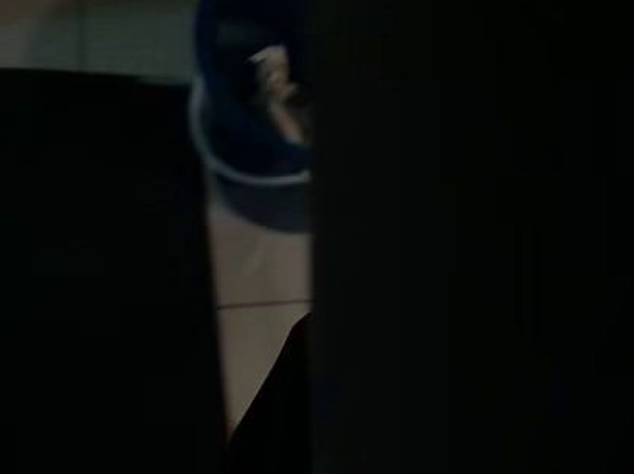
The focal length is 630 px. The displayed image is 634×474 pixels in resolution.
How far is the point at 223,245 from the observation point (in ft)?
2.882

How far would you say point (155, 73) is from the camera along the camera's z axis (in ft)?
3.104

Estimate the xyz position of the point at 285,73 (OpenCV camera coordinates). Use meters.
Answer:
(-0.040, -0.221, 0.858)

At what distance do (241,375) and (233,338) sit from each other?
50 millimetres

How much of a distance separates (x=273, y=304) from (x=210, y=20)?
37.2 cm

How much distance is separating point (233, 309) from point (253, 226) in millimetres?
121

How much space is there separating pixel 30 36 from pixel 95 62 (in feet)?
0.316

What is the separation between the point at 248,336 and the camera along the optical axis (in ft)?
2.771

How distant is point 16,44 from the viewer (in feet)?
3.025

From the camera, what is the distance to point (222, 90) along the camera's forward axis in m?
0.654

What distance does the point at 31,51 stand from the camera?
0.922 m

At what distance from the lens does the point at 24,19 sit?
0.937 metres

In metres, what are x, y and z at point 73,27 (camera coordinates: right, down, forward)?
(-0.353, -0.306, 0.947)

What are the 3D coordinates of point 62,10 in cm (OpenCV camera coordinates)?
(-37.1, -33.3, 95.4)

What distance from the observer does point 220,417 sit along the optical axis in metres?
0.803

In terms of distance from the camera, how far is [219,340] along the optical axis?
0.835 meters
